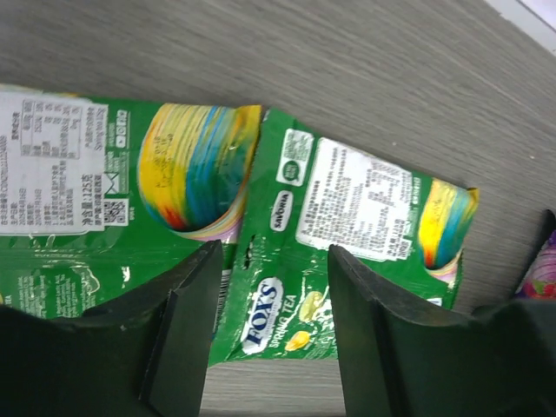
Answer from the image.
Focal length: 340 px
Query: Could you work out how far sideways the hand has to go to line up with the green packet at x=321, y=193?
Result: Right: 1.0 in
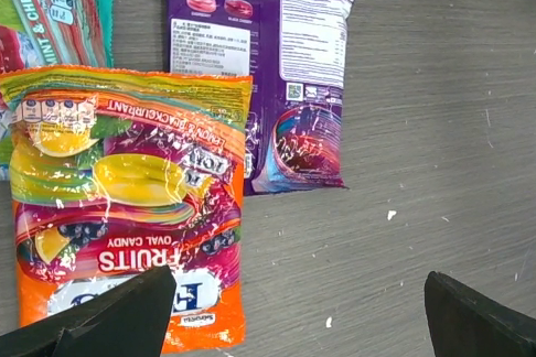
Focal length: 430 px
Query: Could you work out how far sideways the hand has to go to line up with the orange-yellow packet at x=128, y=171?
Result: Left: 3.9 in
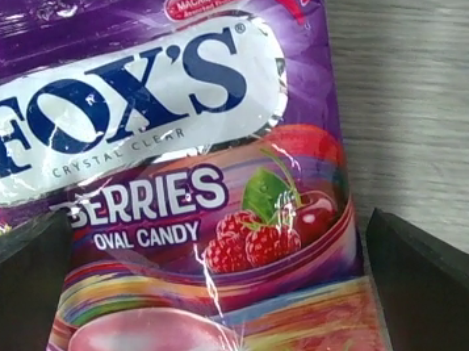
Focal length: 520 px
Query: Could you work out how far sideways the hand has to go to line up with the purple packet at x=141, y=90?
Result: Left: 0.7 in
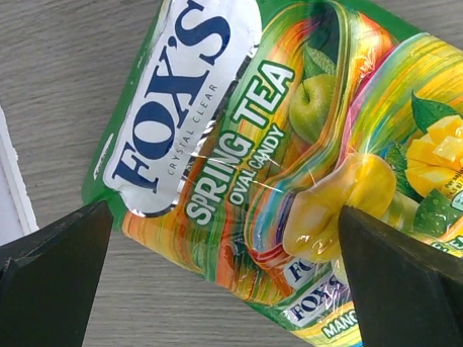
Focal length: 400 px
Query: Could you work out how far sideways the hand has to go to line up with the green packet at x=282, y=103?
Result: Right: 0.7 in
